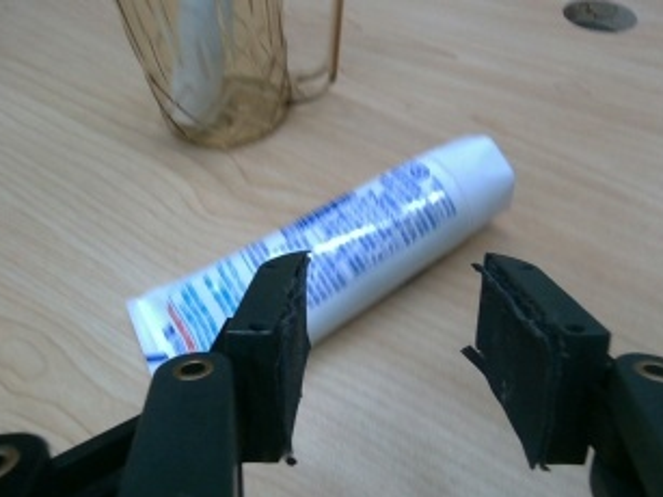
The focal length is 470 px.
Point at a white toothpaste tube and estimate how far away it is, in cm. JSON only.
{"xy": [394, 223], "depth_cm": 17.1}
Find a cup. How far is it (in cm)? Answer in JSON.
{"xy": [210, 44], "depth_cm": 20.7}
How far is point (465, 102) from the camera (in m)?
0.270
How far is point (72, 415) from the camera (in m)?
0.164
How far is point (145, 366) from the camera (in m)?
0.174
